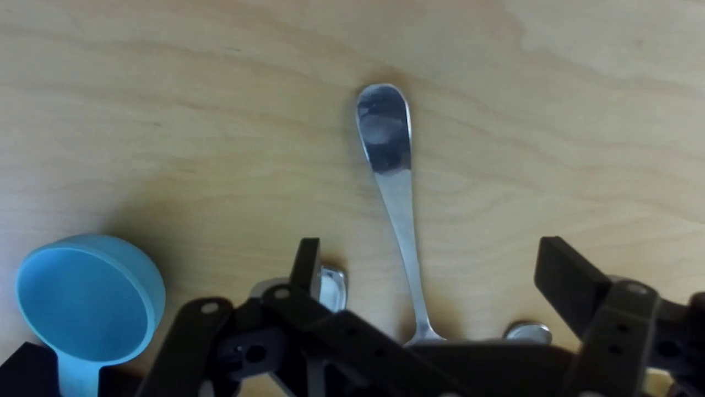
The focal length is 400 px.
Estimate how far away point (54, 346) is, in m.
0.217
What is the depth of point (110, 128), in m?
0.202
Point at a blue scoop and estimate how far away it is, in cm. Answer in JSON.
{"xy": [88, 297], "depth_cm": 23.2}
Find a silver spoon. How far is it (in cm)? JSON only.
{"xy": [399, 203], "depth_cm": 20.5}
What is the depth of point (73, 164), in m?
0.211
